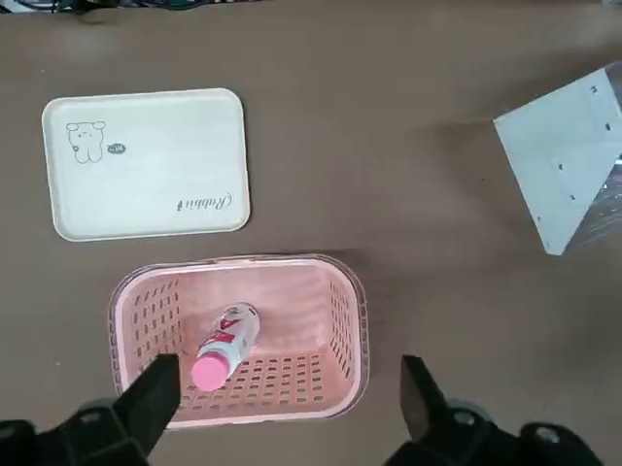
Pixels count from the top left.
**Question:** fingertips—the cap distance?
**Answer:** 286 mm

**Question:** How far is the pink basket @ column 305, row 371 from where the fingertips are?
**Answer:** 419 mm

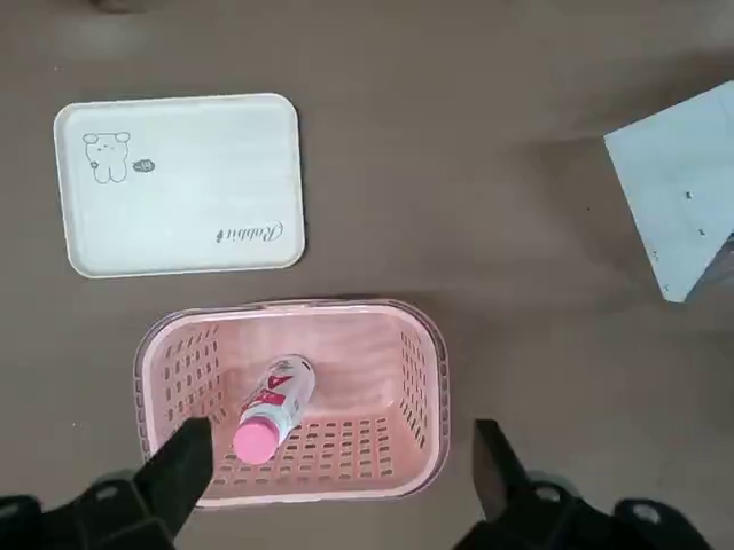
**Question:** fingertips—the bottle distance?
**Answer:** 298 mm

**Question:** How far is the pink basket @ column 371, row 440 from where the fingertips are?
**Answer:** 401 mm

